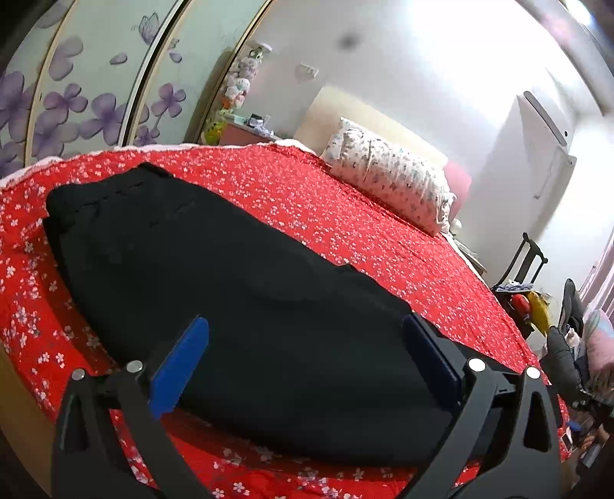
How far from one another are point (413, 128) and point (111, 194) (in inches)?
80.82

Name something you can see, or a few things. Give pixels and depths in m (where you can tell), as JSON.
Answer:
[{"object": "flowered pillow", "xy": [391, 177], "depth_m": 1.105}, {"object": "chair", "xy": [529, 261]}, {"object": "red flowered bedspread", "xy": [345, 207]}]

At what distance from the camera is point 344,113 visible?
5.213 feet

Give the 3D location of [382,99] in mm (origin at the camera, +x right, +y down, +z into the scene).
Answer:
(626, -1249, 1573)

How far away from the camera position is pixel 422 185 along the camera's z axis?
109.7 centimetres

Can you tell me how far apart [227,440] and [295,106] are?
2065 millimetres

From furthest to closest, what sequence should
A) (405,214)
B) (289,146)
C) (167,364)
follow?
(289,146), (405,214), (167,364)

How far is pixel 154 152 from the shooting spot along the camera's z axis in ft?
1.211

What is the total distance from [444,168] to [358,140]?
0.982 metres

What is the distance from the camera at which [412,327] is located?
0.096m

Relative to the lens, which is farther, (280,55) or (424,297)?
(280,55)

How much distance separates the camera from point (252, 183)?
0.510 m

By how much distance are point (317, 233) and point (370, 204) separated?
0.648 m

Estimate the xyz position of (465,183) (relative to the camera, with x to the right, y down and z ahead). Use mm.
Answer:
(1371, -579, 1628)

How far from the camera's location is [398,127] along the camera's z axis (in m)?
1.583

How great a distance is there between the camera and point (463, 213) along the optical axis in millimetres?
1772

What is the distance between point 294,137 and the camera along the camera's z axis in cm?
170.7

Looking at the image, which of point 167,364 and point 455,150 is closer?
point 167,364
